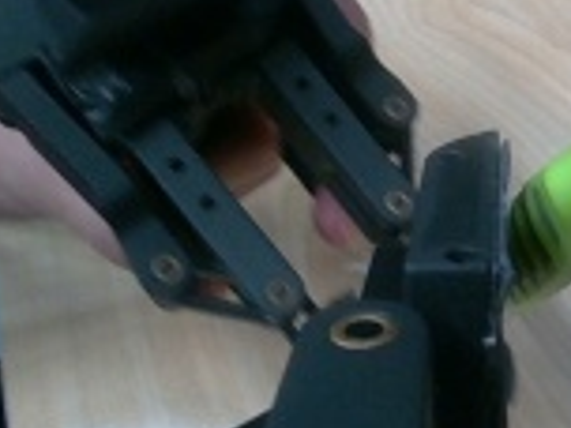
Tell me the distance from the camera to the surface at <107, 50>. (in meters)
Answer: 0.184
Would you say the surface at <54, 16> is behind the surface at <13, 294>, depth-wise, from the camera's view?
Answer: No.
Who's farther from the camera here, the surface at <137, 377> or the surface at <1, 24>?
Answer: surface at <137, 377>
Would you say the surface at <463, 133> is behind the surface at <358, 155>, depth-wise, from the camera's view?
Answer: Yes.
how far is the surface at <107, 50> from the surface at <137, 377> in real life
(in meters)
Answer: 0.163
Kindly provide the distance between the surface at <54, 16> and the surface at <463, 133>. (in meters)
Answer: 0.196
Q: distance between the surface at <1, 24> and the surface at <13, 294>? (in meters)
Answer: 0.200
